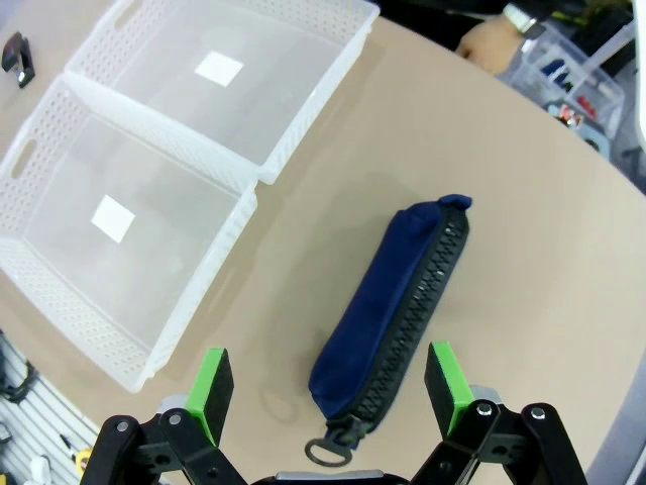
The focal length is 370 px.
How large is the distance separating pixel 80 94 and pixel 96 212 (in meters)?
0.144

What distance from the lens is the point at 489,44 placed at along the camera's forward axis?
435mm

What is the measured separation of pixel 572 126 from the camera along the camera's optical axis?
86.4cm

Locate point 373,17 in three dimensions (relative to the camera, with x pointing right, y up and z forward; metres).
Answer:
(0.049, 0.226, 0.305)

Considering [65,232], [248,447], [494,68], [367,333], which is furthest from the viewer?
[494,68]

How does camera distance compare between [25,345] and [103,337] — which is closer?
[103,337]

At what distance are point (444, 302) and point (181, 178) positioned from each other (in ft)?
0.976

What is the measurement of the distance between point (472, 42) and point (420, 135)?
0.231 meters

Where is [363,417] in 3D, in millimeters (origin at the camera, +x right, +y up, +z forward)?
(30, -124, 252)

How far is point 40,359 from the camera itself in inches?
13.34

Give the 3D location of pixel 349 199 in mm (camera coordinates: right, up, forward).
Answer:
(26, 50, 360)

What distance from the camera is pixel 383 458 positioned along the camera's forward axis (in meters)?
0.327

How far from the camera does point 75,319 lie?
0.297 m

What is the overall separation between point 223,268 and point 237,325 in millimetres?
58

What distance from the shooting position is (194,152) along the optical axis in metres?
0.317

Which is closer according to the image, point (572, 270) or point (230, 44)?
point (572, 270)

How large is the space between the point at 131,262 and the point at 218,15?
1.049ft

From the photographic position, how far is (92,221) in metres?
0.356

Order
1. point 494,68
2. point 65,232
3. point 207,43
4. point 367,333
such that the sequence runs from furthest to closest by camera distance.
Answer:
point 494,68
point 207,43
point 65,232
point 367,333

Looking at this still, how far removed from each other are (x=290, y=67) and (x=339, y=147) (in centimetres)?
11.3

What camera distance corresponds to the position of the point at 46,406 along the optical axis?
0.457 metres

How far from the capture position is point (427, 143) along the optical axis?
36.7cm

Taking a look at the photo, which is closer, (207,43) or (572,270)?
(572,270)
